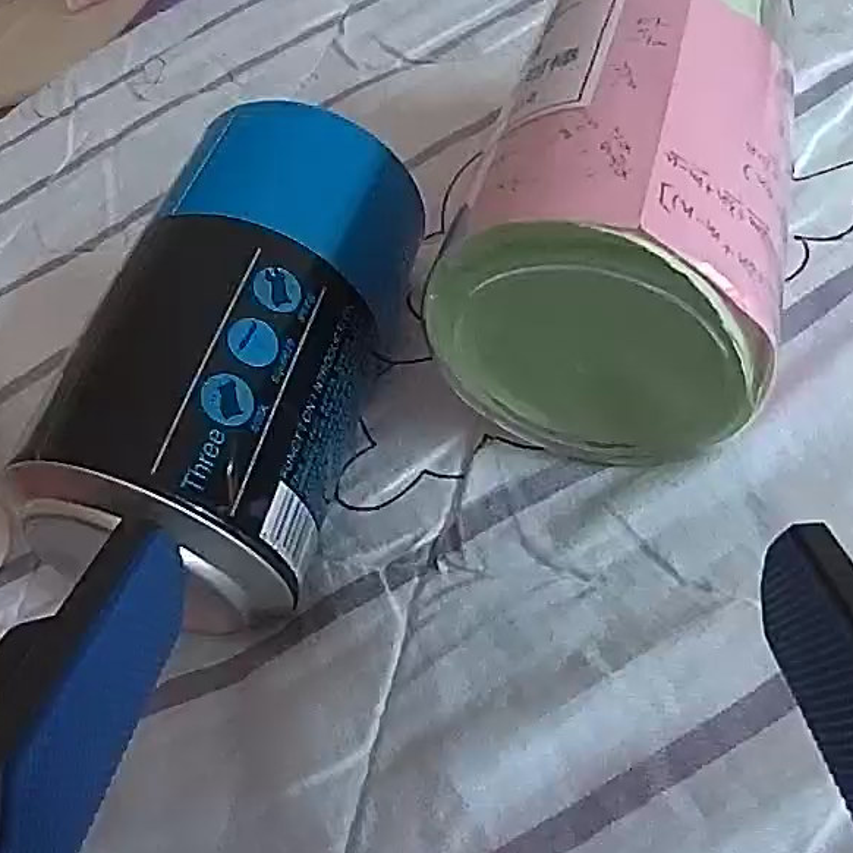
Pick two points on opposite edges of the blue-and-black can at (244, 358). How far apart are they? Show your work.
Actual size ≈ 6.0 cm
Edge pixels: (111, 287), (357, 419)
Apparent size = √((357 - 111)² + (419 - 287)²) = 279 px
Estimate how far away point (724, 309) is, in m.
0.149
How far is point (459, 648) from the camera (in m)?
0.167
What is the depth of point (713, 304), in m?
0.148
